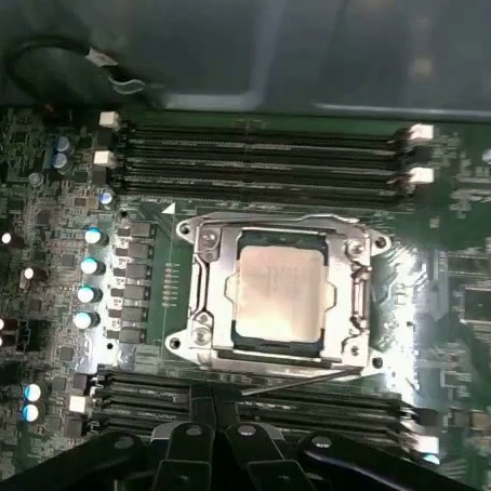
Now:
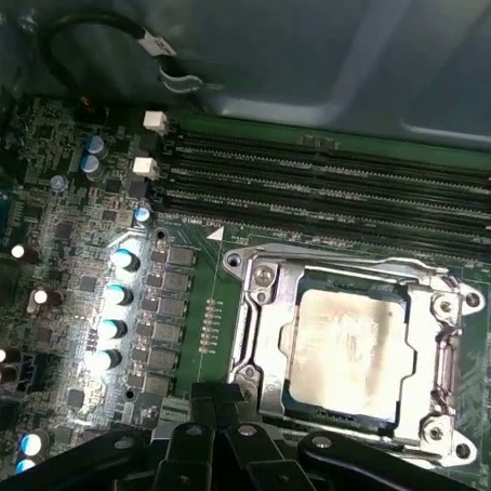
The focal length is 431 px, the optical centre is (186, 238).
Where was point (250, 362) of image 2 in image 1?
[203, 310]
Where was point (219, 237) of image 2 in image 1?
[171, 211]
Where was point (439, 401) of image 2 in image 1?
[356, 325]
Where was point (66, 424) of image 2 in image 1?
[60, 375]
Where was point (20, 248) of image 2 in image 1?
[8, 235]
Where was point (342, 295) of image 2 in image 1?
[273, 248]
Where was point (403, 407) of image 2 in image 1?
[327, 332]
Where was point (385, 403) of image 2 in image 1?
[312, 331]
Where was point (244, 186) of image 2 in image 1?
[190, 167]
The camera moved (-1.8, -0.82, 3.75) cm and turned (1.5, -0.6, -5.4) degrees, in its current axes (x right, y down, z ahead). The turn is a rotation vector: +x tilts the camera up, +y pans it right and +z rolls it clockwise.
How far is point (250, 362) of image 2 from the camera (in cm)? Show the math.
Match in image 1: (203, 310)
Lens distortion: small
With the camera's turn undone = (203, 310) rotated by (-1.5, 0.6, 5.4) degrees = (200, 323)
Shift in x = 200 − 250 = -50 px
Pixels from centre = 200 − 186 = 14 px
Depth = (focal length × move right − pixels from centre × move ahead) ÷ shift = (431 × (-1.8) − 14 × 3.75) ÷ (-50) = (-775.8 − 52.5) ÷ (-50) = -828.3 ÷ (-50) = 16.6 cm
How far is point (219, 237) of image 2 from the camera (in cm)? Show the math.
Match in image 1: (171, 211)
Lens distortion: small
With the camera's turn undone = (171, 211) rotated by (-1.5, 0.6, 5.4) degrees = (178, 221)
Shift in x = 178 − 219 = -41 px
Pixels from centre = 178 − 186 = -8 px
Depth = (focal length × move right − pixels from centre × move ahead) ÷ shift = (431 × (-1.8) − (-8) × 3.75) ÷ (-41) = (-775.8 − (-30)) ÷ (-41) = -745.8 ÷ (-41) = 18.2 cm
